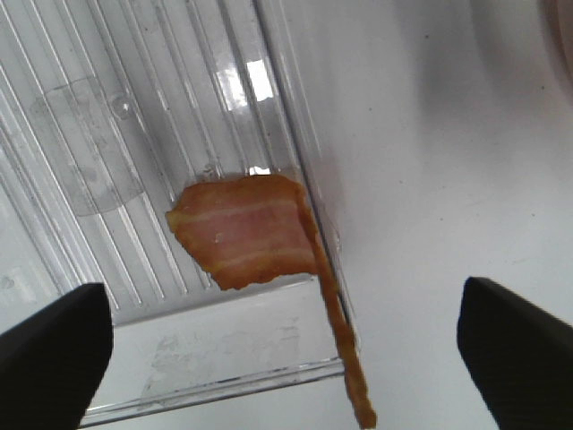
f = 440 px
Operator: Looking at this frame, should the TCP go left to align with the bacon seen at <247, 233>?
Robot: Yes
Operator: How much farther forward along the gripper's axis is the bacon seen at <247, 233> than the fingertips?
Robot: The forward offset of the bacon seen at <247, 233> from the gripper's fingertips along the gripper's pointing direction is 6.3 cm.
